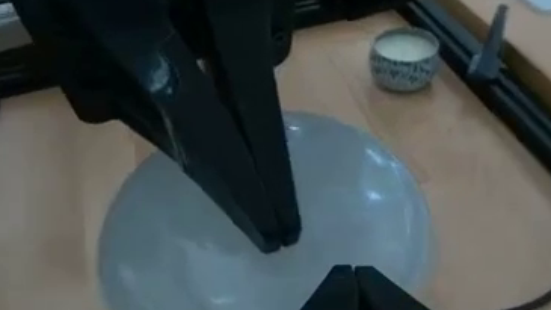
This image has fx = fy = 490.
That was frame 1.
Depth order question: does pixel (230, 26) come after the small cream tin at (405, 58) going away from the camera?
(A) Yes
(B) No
B
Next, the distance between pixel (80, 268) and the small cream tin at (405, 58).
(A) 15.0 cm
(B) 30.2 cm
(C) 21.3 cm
B
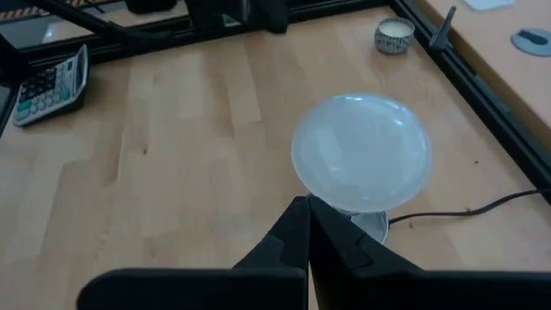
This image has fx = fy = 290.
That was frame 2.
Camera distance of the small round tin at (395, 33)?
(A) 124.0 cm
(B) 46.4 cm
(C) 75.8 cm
B
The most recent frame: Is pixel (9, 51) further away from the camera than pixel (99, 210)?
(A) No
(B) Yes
B
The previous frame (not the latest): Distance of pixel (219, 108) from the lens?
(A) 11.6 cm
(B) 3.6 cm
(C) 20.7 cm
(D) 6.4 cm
A
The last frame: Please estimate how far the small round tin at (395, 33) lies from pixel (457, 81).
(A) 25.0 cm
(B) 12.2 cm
B
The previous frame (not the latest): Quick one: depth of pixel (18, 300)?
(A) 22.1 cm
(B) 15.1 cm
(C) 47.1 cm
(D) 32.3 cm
D
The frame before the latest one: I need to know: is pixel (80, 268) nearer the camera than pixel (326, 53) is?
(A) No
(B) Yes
B
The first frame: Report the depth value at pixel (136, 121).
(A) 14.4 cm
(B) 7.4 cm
A
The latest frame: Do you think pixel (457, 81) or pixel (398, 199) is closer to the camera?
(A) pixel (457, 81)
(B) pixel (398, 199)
B
